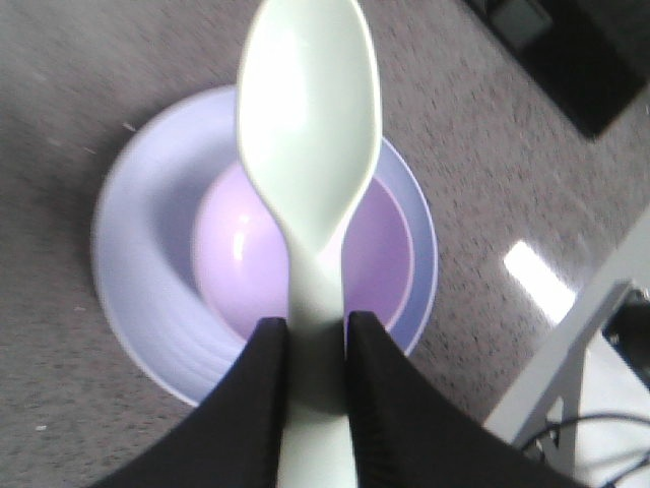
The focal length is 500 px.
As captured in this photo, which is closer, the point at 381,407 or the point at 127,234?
the point at 381,407

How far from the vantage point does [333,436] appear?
10.7cm

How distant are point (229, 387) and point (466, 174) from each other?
14.06 inches

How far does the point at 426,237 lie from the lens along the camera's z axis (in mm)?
358

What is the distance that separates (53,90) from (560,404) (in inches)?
19.77

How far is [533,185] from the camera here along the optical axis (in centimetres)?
42.4

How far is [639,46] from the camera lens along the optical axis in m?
0.495

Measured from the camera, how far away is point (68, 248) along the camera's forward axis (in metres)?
0.304

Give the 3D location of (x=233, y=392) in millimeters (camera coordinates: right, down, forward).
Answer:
(-13, 28, 83)

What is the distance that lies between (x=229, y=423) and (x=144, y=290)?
0.236 m

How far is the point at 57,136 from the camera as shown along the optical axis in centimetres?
31.6

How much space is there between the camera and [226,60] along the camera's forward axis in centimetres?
36.2

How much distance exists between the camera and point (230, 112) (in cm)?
33.7

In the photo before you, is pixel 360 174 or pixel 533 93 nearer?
pixel 360 174

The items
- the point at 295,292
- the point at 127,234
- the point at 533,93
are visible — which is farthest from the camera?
the point at 533,93

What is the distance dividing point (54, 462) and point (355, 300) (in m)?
0.192

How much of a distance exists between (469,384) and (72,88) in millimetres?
337

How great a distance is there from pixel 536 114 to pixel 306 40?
1.237 ft

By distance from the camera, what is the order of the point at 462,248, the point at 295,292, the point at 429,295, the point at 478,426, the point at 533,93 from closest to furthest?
the point at 478,426 < the point at 295,292 < the point at 429,295 < the point at 462,248 < the point at 533,93

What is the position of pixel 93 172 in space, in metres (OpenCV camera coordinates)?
(-0.136, -0.032, 0.316)

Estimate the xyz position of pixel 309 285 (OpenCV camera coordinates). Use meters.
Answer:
(-0.001, 0.014, 0.114)

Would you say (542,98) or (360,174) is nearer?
(360,174)

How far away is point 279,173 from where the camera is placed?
123 millimetres
